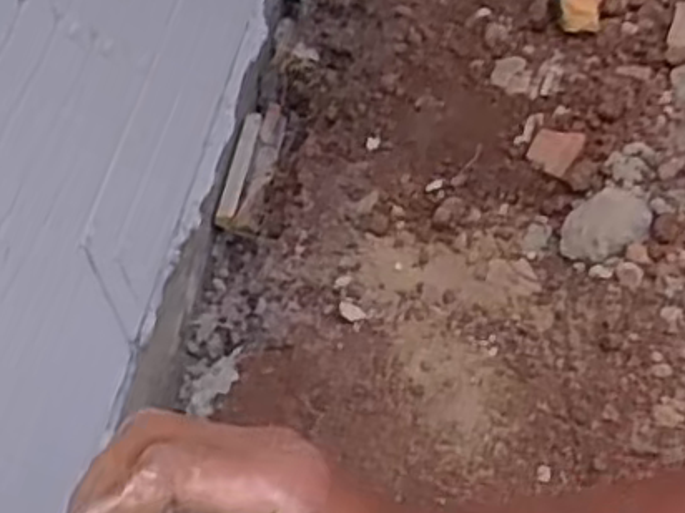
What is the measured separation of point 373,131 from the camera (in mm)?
1094

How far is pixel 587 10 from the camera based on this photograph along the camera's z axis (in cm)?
108.5

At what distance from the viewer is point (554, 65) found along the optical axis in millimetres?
1046

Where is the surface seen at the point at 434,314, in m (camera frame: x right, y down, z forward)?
(0.087, 0.055, 0.942)

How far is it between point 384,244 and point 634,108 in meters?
0.28

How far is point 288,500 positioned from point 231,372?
681 mm

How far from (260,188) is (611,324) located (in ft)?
1.64

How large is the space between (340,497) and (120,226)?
1.883 feet

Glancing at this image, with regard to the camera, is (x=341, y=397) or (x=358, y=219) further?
(x=358, y=219)

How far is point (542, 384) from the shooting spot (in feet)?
2.89

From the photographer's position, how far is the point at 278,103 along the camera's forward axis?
4.321 feet

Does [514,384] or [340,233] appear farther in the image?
[340,233]

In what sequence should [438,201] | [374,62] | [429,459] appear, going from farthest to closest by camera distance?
1. [374,62]
2. [438,201]
3. [429,459]

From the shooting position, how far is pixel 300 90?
1.30 m

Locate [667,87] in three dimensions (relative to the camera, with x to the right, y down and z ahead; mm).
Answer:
(321, -167, 987)

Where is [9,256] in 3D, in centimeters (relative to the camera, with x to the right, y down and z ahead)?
(-22.4, 0.0, 69.4)

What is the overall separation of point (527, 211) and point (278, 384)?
11.43 inches

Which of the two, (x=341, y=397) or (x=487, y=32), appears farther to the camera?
(x=487, y=32)

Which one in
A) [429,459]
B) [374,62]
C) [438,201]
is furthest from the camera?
[374,62]

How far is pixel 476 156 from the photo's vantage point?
3.345 feet

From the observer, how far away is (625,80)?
1.00 meters

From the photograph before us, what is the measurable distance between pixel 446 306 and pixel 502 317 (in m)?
0.06

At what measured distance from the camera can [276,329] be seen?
1.01m
